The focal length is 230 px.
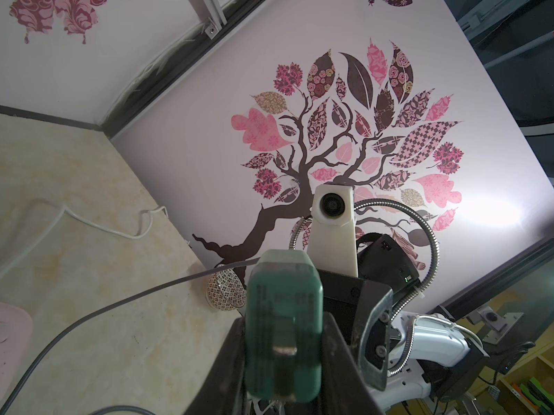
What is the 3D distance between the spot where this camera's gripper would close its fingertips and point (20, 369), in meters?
0.33

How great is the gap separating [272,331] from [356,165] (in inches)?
26.32

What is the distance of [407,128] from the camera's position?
66.0cm

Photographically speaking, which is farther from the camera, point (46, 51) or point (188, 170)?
point (188, 170)

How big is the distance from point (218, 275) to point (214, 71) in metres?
0.53

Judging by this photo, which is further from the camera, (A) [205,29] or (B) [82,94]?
(A) [205,29]

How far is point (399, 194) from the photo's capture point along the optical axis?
69.3 cm

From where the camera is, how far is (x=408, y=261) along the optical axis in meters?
0.26

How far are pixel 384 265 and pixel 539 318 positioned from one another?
0.63 m

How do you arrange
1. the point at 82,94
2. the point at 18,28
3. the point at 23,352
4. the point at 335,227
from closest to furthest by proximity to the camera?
the point at 335,227
the point at 23,352
the point at 18,28
the point at 82,94

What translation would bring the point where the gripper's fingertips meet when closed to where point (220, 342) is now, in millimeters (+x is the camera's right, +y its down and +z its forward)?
(-130, 243, 448)

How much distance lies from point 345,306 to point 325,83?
24.56 inches

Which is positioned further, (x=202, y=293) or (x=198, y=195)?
(x=198, y=195)

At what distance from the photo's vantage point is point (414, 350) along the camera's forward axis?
352mm

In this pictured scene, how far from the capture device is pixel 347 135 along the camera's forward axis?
670 millimetres

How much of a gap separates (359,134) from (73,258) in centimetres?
69.2

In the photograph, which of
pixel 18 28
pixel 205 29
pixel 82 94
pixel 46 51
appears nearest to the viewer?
pixel 18 28

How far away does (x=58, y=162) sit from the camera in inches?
17.41

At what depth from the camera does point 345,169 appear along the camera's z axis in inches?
27.00

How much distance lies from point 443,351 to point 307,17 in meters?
0.77

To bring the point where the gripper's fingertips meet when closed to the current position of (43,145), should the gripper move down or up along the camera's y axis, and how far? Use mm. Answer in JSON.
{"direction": "up", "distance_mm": 157}

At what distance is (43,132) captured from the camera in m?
0.45

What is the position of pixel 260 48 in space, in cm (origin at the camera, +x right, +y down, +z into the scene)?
(-4.5, -42.3, 64.4)

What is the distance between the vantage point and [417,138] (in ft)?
2.17

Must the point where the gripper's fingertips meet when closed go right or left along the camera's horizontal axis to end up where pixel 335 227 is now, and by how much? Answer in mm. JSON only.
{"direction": "right", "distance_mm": 53}

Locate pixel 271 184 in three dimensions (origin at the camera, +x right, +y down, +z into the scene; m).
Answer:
(-0.016, -0.068, 0.699)

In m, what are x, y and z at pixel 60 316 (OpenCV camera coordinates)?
(-0.281, 0.132, 0.307)
